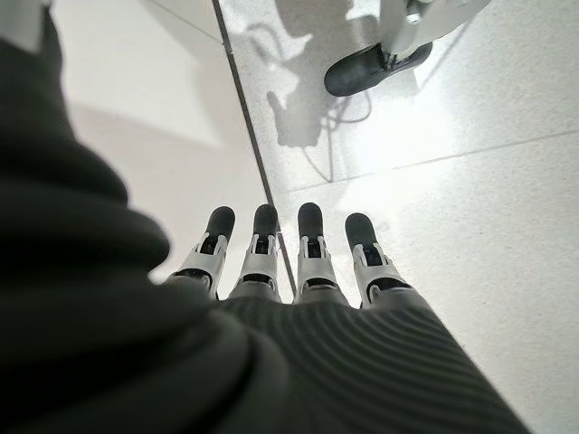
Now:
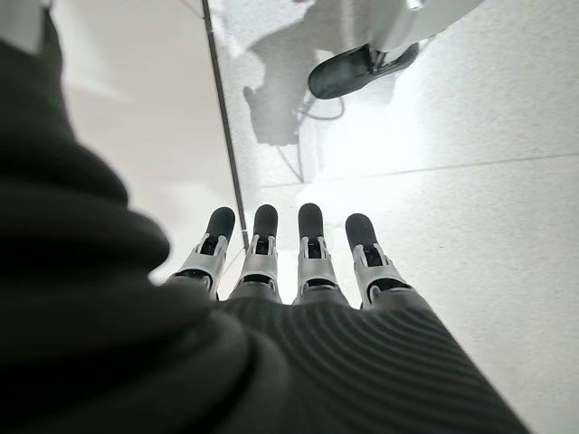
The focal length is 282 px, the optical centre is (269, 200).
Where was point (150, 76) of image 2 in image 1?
[185, 100]
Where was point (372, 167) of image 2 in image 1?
[398, 159]
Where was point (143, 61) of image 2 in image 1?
[178, 88]
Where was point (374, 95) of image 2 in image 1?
[392, 89]
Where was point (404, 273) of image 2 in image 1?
[445, 263]
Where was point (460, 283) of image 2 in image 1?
[506, 269]
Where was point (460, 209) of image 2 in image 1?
[497, 192]
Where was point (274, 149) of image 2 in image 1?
[299, 153]
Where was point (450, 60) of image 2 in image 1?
[466, 45]
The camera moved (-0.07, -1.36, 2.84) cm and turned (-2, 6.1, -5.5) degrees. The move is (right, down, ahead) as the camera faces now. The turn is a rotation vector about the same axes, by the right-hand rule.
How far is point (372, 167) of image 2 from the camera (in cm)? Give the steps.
Same point in image 1: (398, 159)
Lens distortion: small
Corrected for the turn = (398, 159) rotated by (2, -6.1, 5.5) degrees = (367, 162)
Parallax in x = 367 - 372 = -5 px, too small to triangulate
Depth: about 53.7 cm
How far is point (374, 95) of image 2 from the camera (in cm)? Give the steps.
Same point in image 1: (392, 89)
Lens distortion: small
Corrected for the turn = (392, 89) rotated by (2, -6.1, 5.5) degrees = (369, 93)
Parallax in x = 369 - 374 = -5 px, too small to triangulate
Depth: about 51.3 cm
